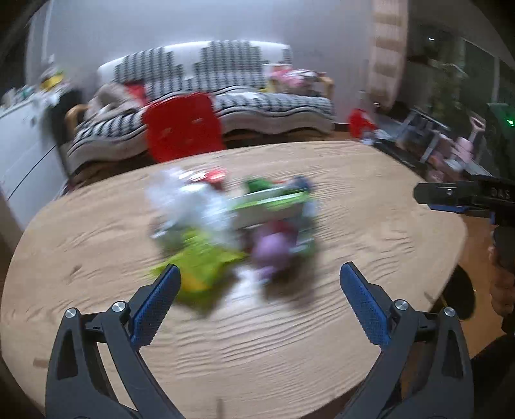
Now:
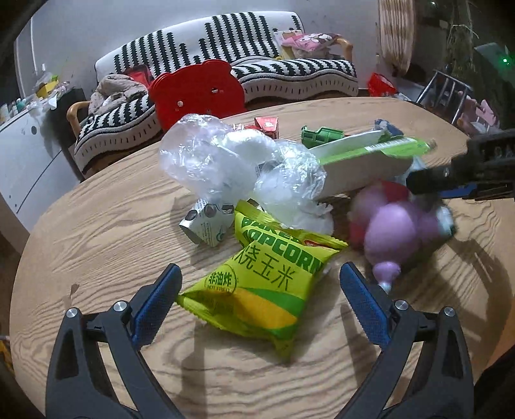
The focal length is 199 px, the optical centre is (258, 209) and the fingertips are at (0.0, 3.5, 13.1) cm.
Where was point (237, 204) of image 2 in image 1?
[186, 228]
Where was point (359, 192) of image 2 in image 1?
[258, 226]
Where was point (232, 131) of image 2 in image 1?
[189, 184]
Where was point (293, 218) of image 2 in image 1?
[213, 238]
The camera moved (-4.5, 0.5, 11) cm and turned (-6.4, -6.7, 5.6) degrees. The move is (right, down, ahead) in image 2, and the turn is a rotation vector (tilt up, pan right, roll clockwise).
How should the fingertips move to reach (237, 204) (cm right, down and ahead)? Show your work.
Match in image 1: (186, 228)
Lens distortion: too large to triangulate
Depth: about 12.9 cm
Right of the camera = (x - centre x) * depth / focal length = (237 - 258) * 12.9 / 199 = -1.4 cm
Down from the camera = (y - centre y) * depth / focal length = (204 - 209) * 12.9 / 199 = -0.3 cm
Offset = (right, down, depth) - fingertips = (-1.4, -0.3, 12.9) - (0.0, 3.5, 13.1) = (-1.4, -3.8, -0.2) cm
Between the fingers? no
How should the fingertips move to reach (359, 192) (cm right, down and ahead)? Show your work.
Match in image 1: (258, 226)
Lens distortion: too large to triangulate
Depth: about 13.5 cm
Right of the camera: about 7.6 cm
Down from the camera: about -1.2 cm
Offset = (right, down, depth) - fingertips = (7.6, -1.2, 13.5) - (0.0, 3.5, 13.1) = (7.6, -4.7, 0.4) cm
Between the fingers? no
